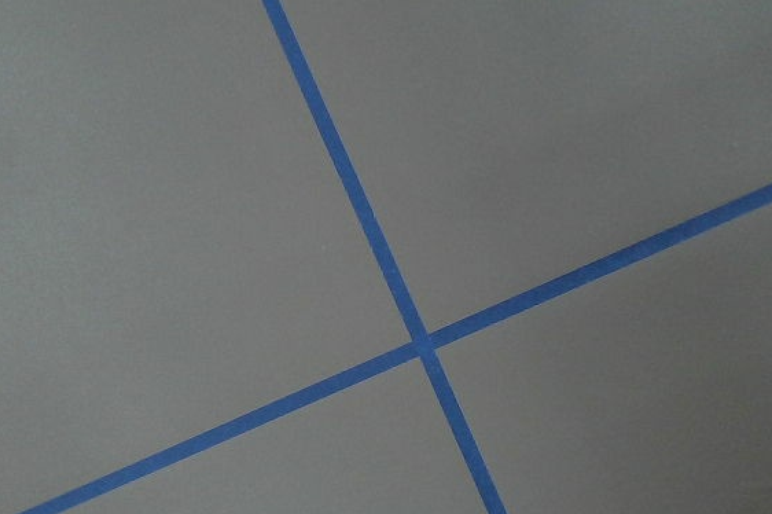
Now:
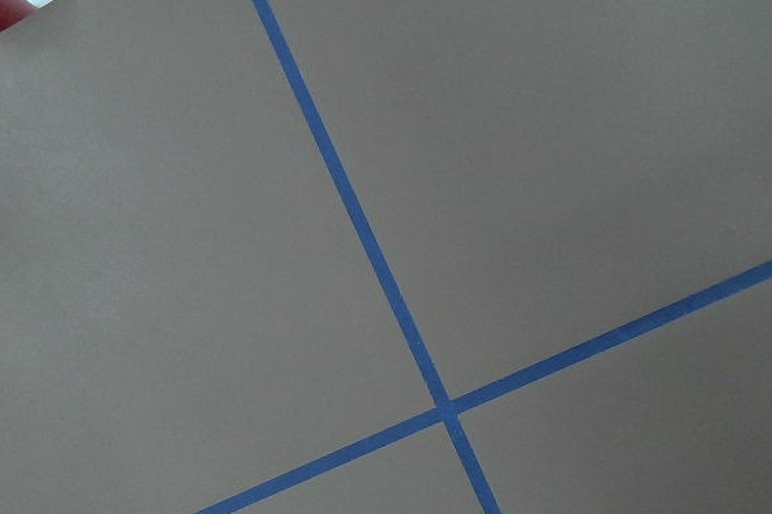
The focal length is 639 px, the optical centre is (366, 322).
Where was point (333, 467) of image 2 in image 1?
[298, 408]
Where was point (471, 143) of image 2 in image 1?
[455, 49]
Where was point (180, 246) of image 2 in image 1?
[127, 162]
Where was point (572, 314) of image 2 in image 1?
[562, 239]
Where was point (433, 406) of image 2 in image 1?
[409, 340]
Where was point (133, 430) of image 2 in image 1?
[75, 368]
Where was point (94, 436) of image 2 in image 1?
[29, 375]
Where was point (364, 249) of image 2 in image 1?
[335, 166]
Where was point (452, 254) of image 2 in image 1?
[432, 173]
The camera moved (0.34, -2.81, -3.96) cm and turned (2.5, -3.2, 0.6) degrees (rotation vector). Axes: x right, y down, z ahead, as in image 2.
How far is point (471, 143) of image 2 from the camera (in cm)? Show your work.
Same point in image 1: (455, 49)
Lens distortion: small
Without the rotation = (455, 49) rotated by (-2.5, 3.2, -0.6) degrees = (487, 78)
Disparity in y = 78 - 143 = -65 px
Pixels from centre = 78 - 322 = -244 px
Depth = (focal length * move down - pixels from centre * move ahead) / disparity = (639 * (-2.81) - (-244) * (-3.96)) / (-65) = (-1795.59 - 966.24) / (-65) = -2761.83 / (-65) = 42.5 cm
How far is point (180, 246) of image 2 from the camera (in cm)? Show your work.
Same point in image 1: (127, 162)
Lens distortion: small
Without the rotation = (127, 162) rotated by (-2.5, 3.2, -0.6) degrees = (168, 196)
Disparity in y = 196 - 246 = -50 px
Pixels from centre = 196 - 322 = -126 px
Depth = (focal length * move down - pixels from centre * move ahead) / disparity = (639 * (-2.81) - (-126) * (-3.96)) / (-50) = (-1795.59 - 498.96) / (-50) = -2294.55 / (-50) = 45.9 cm
